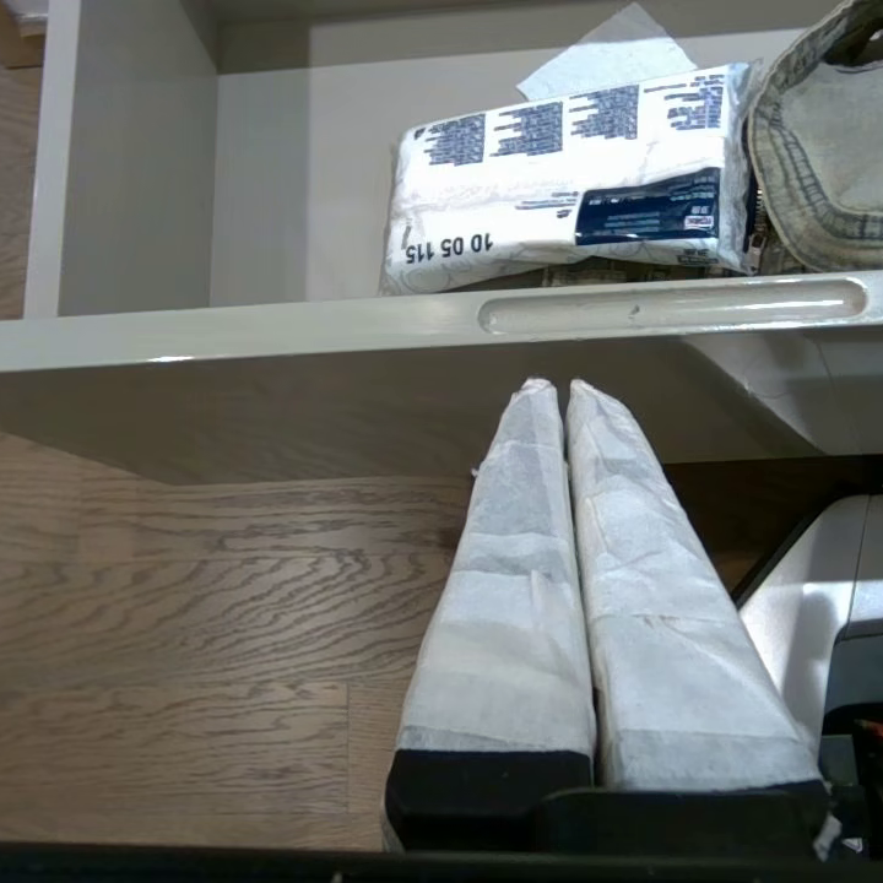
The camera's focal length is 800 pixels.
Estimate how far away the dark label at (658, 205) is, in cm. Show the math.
Actual size ≈ 6.8 cm
Endpoints: (579, 211), (717, 202)
Size in pixels = √((717 − 579)² + (211 − 202)²) = 138 px
Depth = focal length × actual size ÷ size in pixels = 800 × 6.8 ÷ 138 = 39.4 cm
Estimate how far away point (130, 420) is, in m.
0.337
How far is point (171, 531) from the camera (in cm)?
88.3
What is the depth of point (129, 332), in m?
0.268
